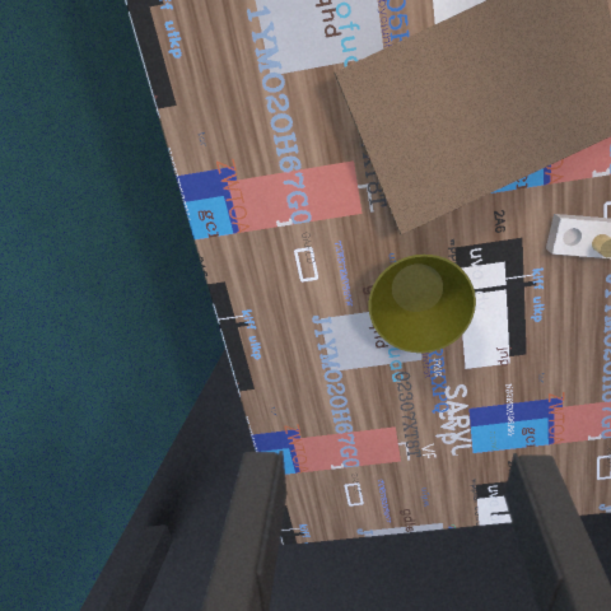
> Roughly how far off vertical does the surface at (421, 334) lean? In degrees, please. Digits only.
26
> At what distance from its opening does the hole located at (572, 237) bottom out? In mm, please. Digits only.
9
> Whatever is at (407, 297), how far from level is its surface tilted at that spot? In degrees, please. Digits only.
0
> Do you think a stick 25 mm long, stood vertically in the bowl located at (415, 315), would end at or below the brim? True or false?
True.
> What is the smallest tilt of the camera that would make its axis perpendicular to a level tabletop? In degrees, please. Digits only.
24
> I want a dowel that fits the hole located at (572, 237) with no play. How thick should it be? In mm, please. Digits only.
16
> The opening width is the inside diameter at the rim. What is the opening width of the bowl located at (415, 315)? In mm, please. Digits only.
88
